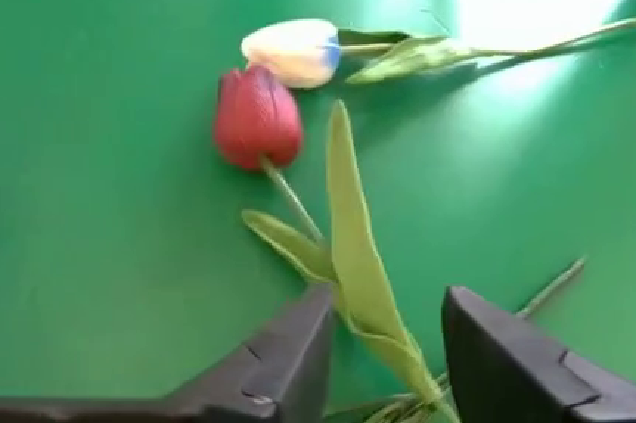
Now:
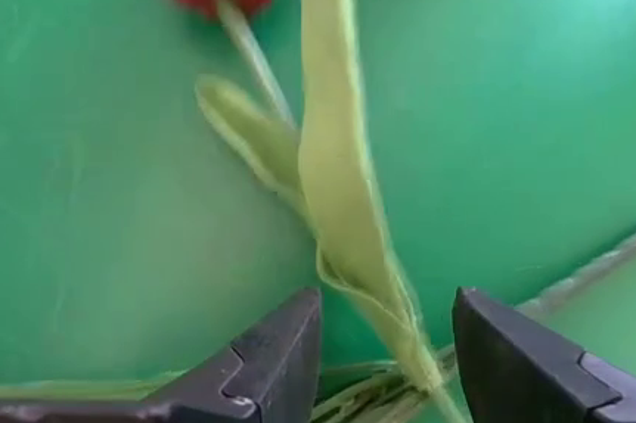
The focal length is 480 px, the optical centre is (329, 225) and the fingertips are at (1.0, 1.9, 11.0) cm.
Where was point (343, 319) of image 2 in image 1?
[365, 365]
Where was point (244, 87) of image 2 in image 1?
[275, 217]
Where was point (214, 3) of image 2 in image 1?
[262, 165]
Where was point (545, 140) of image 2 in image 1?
[467, 243]
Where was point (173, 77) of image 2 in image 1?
[225, 213]
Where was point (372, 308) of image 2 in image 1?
[387, 346]
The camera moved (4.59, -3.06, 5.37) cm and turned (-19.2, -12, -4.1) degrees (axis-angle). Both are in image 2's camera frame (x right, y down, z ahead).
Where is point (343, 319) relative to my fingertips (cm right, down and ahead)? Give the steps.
Match in image 1: (365, 365)
Lens distortion: small
With the camera's turn undone = (365, 365) rotated by (19.2, 12, 4.1) degrees = (462, 208)
Parallax in x = 462 - 343 = 119 px
Pixels from centre = 462 - 329 = 133 px
Depth = (focal length * move right - pixels from centre * move ahead) / parallax = (480 * 4.59 - 133 * 5.37) / 119 = (2203.2 - 714.21) / 119 = 1488.99 / 119 = 12.5 cm
Right of the camera = (x - centre x) * depth / focal length = (343 - 329) * 12.5 / 480 = 0.4 cm
Down from the camera = (y - centre y) * depth / focal length = (319 - 225) * 12.5 / 480 = 2.4 cm
Offset = (right, down, depth) - fingertips = (0.4, 2.4, 12.5) - (1.0, 1.9, 11.0) = (-0.6, 0.5, 1.5) cm
Between the fingers? maybe
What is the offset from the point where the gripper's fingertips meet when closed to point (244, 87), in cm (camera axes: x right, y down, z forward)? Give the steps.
Match in image 1: (275, 217)
Lens distortion: small
With the camera's turn undone = (275, 217) rotated by (19.2, 12, 4.1) degrees = (383, 48)
Parallax in x = 383 - 244 = 139 px
Pixels from centre = 383 - 329 = 54 px
Depth = (focal length * move right - pixels from centre * move ahead) / parallax = (480 * 4.59 - 54 * 5.37) / 139 = (2203.2 - 289.98) / 139 = 1913.22 / 139 = 13.8 cm
Right of the camera = (x - centre x) * depth / focal length = (244 - 329) * 13.8 / 480 = -2.4 cm
Down from the camera = (y - centre y) * depth / focal length = (87 - 225) * 13.8 / 480 = -4.0 cm
Offset = (right, down, depth) - fingertips = (-2.4, -4.0, 13.8) - (1.0, 1.9, 11.0) = (-3.4, -5.9, 2.8) cm
Between the fingers? no
